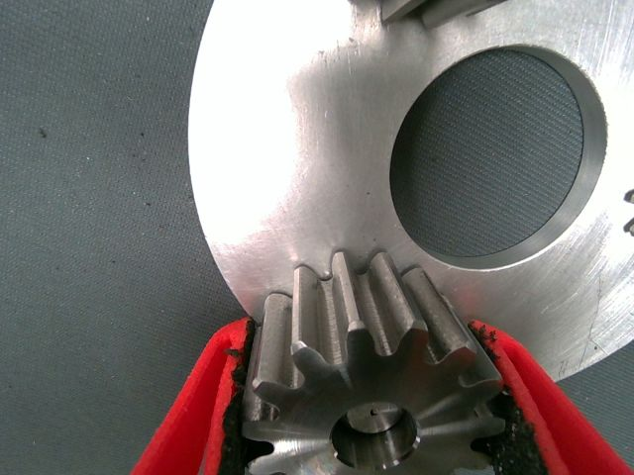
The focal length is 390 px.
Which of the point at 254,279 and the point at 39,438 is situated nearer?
the point at 254,279

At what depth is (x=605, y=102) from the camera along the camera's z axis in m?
0.085

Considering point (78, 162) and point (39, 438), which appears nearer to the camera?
point (78, 162)

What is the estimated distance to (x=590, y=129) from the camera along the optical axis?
9.1cm

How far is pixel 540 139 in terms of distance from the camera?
0.307ft

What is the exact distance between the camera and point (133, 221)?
9.4 cm

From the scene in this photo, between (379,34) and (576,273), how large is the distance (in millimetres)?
77

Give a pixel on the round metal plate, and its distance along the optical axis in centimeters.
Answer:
[296,187], 8.6 centimeters

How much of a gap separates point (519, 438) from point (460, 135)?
6.5cm

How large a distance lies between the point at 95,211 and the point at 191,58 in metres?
0.043

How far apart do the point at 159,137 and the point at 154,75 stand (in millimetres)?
13

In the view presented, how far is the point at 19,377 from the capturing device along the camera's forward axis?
0.109 metres

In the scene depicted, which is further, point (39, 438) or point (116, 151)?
point (39, 438)

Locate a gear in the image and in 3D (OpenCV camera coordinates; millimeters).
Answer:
(372,346), at (8, 18, 65)

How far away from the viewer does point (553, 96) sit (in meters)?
0.090

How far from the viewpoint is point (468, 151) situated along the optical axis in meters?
0.093

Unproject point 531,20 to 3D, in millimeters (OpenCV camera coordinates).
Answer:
(43, -46, 79)

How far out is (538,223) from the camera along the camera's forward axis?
0.332 feet

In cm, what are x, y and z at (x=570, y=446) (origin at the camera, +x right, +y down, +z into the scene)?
(4.0, 3.3, 6.2)
